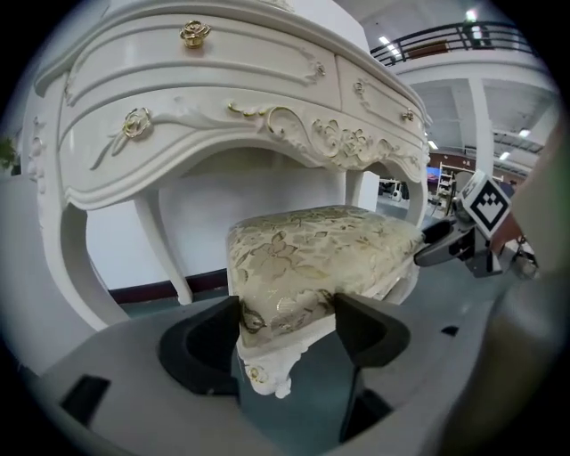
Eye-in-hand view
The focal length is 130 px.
Need depth of pixel (167,247) from the camera. No need to be exact.
Answer: 16 inches
Compute the norm of the vector from pixel (178,238) to pixel (201,216). No need to be exact.
Answer: 5 inches
Is pixel (184,233) located more distant from the camera compared to pixel (358,142)?
Answer: yes
I want to know how far pixel (201,216) is from the camera. No need to be exact.
Answer: 19 inches
Give me the depth of pixel (241,172). No need to be exact.
Answer: 20 inches
How far is pixel (201,185) from me, looking through this camera? No need to be exact.
Answer: 18 inches
What distance separates pixel (178,238) from the camera? No need to be exact.
Answer: 19 inches
